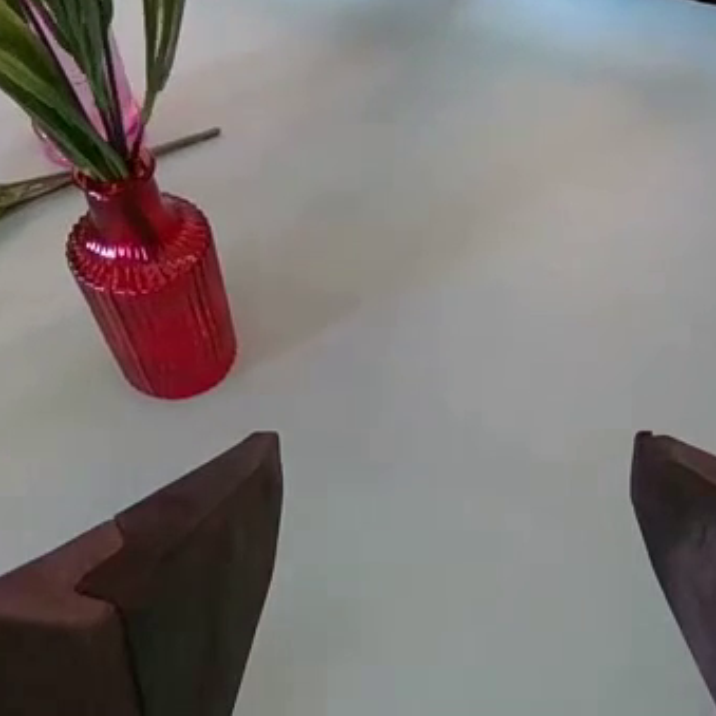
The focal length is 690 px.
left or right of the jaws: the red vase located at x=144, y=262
From the hand's current position, the red vase located at x=144, y=262 is to the left.
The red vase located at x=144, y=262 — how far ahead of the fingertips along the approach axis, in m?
Looking down the gripper's axis, the fingertips are behind the red vase located at x=144, y=262 by 0.172 meters.
